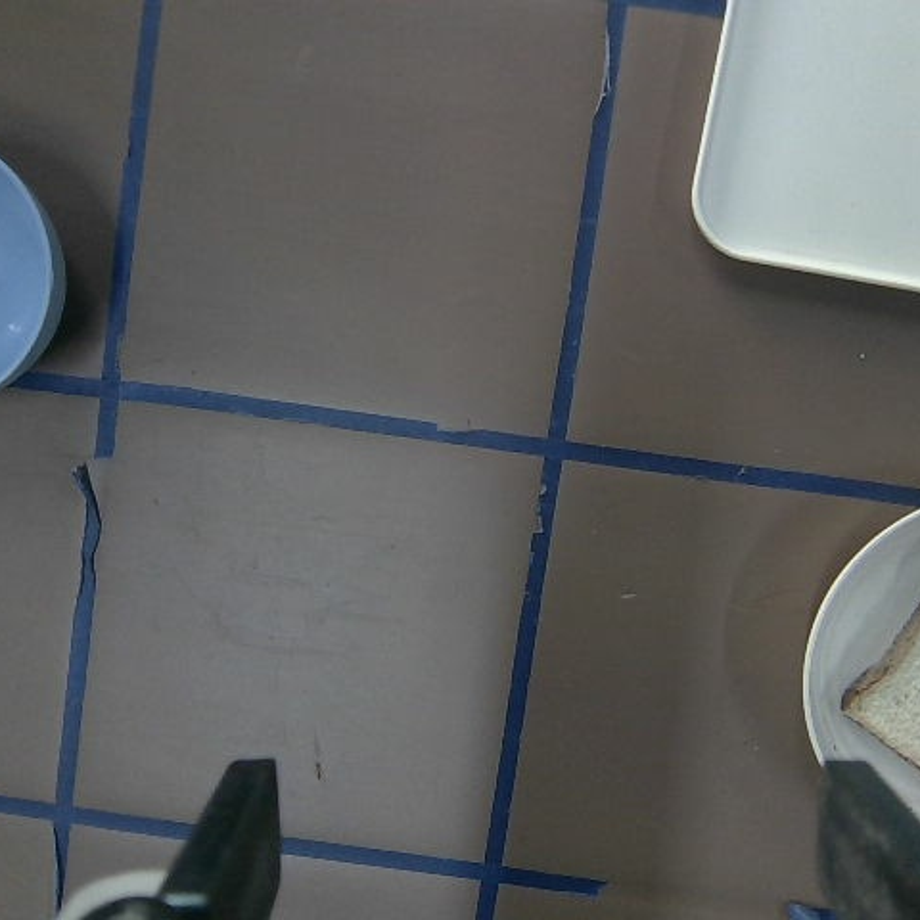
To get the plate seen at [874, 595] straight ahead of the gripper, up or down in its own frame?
Down

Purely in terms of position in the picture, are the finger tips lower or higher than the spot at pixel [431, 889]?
Higher

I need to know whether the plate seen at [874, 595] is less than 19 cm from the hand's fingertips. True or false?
False

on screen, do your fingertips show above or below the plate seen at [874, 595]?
Below

